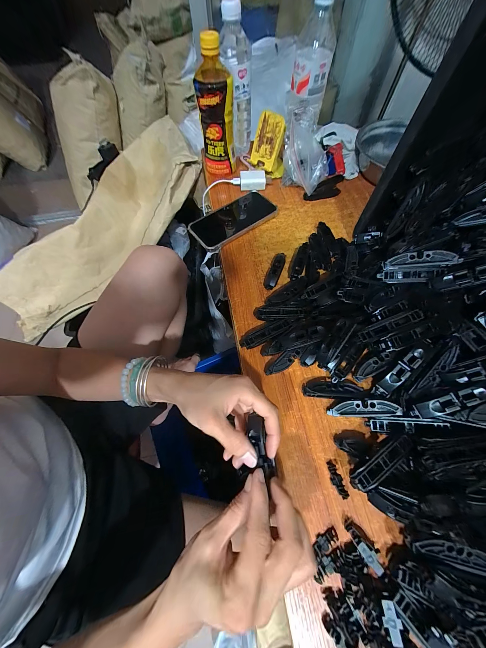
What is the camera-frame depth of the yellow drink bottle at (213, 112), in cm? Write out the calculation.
Edge pixels: (206, 29), (224, 175)
Real size across the view ~ 28.5 cm
Apparent size = sqrt((224 - 206)**2 + (175 - 29)**2) = 147 px
Focal length ~ 220 px
Depth = focal length * real size / apparent size = 220 * 28.5 / 147 = 42.7 cm
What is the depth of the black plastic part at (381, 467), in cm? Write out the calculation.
Edge pixels: (354, 488), (411, 440)
Real size across the view ~ 7.7 cm
Apparent size = sqrt((411 - 354)**2 + (488 - 440)**2) = 75 px
Depth = focal length * real size / apparent size = 220 * 7.7 / 75 = 22.6 cm
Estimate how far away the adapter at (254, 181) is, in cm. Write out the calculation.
Edge pixels: (240, 180), (266, 180)
Real size across the view ~ 5.7 cm
Apparent size = 266 - 240 = 26 px
Depth = focal length * real size / apparent size = 220 * 5.7 / 26 = 48.2 cm
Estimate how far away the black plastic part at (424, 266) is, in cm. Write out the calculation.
Edge pixels: (382, 265), (461, 261)
Real size across the view ~ 10.2 cm
Apparent size = sqrt((461 - 382)**2 + (265 - 261)**2) = 79 px
Depth = focal length * real size / apparent size = 220 * 10.2 / 79 = 28.4 cm
